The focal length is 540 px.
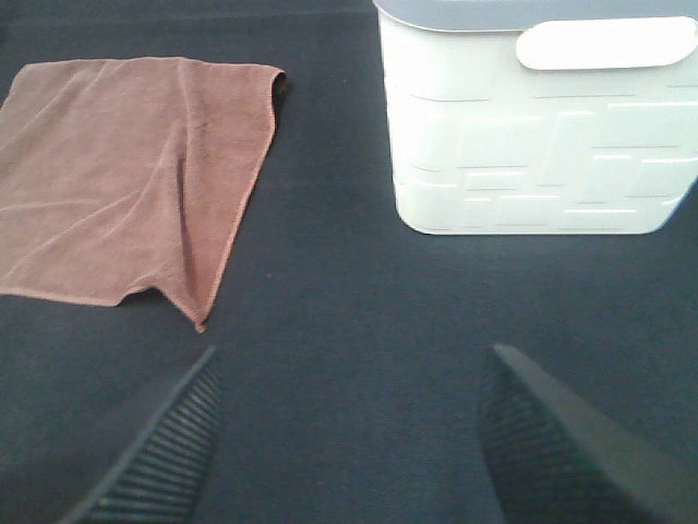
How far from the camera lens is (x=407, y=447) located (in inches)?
13.60

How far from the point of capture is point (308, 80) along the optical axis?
1.955 feet

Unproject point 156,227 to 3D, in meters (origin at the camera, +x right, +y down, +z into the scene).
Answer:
(-0.166, -0.013, 0.471)

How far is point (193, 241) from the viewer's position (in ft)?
1.513

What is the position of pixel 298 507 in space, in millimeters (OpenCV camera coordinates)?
(-30, 157, 328)

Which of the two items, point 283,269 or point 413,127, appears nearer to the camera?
point 413,127

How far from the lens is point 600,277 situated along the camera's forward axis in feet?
1.361

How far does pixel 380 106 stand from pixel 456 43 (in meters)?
0.263

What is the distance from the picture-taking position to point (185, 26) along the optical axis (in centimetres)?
67.7

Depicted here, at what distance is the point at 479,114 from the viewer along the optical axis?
1.113 feet

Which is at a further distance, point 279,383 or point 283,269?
point 283,269

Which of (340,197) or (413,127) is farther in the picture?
(340,197)

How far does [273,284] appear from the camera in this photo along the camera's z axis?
429 millimetres

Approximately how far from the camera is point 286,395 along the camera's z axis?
0.371 m

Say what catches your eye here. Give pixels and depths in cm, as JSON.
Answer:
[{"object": "white basket", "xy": [534, 131], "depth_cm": 34.7}]

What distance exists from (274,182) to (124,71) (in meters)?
0.262

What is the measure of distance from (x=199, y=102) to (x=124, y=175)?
0.388 feet

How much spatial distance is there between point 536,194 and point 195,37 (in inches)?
18.38
